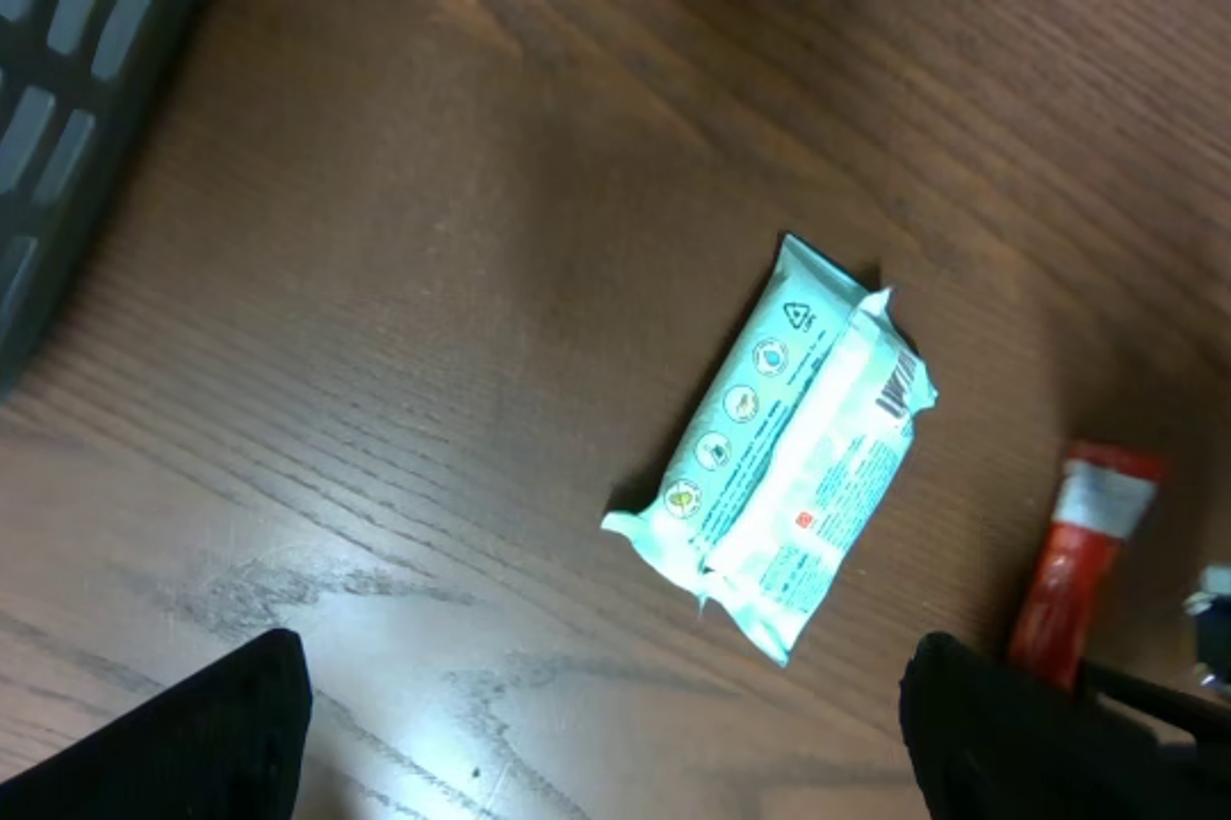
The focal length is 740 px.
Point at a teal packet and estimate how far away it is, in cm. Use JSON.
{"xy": [801, 433], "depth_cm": 25.3}
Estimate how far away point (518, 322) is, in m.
0.262
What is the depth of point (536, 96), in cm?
25.5
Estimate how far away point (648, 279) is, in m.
0.266
